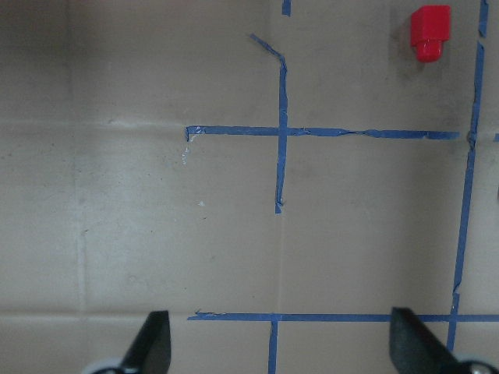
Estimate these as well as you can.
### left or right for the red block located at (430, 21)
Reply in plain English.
To line up with the red block located at (430, 21), the gripper must shift right.

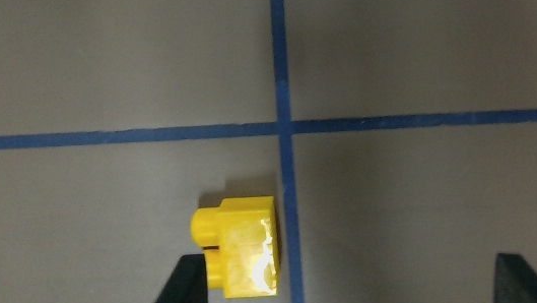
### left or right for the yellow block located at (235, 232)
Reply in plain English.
To line up with the yellow block located at (235, 232), the gripper must shift left.

